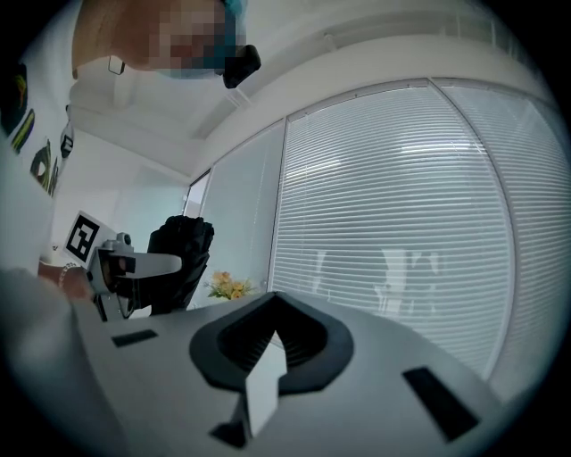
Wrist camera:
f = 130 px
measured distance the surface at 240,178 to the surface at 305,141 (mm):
607
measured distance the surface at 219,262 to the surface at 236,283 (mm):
577
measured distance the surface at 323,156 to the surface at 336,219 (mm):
372
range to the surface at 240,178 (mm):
1074
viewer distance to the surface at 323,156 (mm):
681
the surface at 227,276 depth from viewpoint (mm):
521
